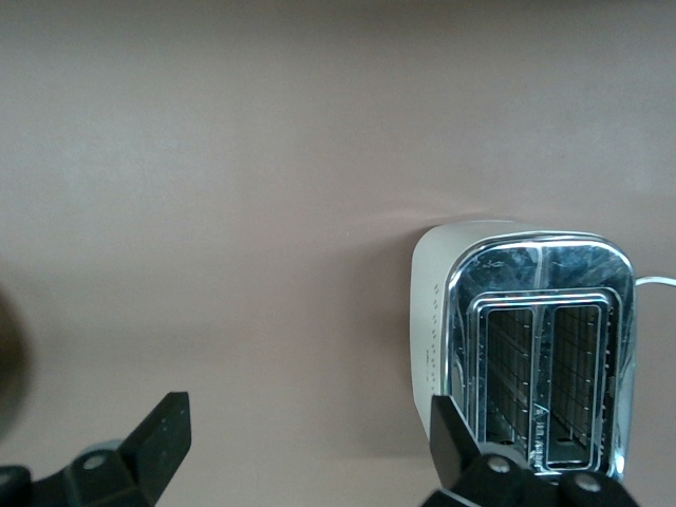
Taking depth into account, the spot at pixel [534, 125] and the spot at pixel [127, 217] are 49cm apart.
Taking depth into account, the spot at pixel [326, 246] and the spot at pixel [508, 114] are 26cm apart.
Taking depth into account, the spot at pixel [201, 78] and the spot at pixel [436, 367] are 40cm apart.
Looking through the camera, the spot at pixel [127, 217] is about 48cm away.
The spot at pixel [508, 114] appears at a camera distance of 47cm.
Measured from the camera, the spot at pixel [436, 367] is 35cm away.
